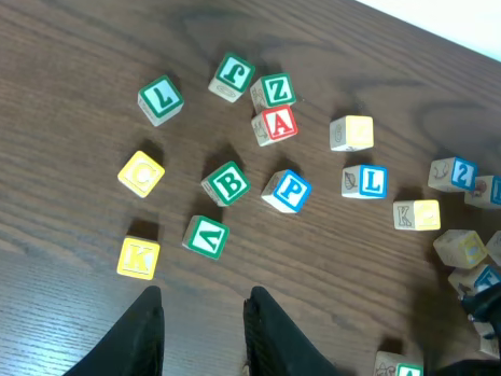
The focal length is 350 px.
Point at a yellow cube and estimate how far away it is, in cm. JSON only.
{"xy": [140, 175], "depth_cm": 29.6}
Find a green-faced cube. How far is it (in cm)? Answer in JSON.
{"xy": [159, 97], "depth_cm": 30.5}
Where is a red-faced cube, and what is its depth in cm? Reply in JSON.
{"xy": [275, 126], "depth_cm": 32.6}
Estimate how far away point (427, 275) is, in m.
0.380
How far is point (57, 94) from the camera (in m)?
0.317
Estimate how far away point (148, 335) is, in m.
0.074
